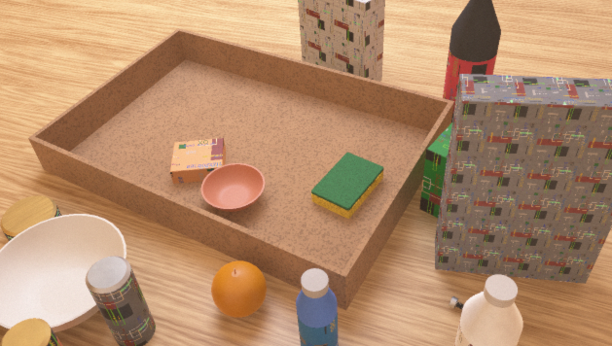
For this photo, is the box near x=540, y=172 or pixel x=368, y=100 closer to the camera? box near x=540, y=172
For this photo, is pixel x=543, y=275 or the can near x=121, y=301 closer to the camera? can near x=121, y=301
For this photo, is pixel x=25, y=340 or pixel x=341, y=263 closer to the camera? pixel x=25, y=340
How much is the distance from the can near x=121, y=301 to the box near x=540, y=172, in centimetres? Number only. 51
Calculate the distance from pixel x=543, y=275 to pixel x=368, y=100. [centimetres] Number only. 43
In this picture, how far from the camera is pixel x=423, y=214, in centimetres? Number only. 88
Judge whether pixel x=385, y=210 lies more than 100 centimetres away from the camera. No.
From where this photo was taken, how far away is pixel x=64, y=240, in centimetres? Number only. 84
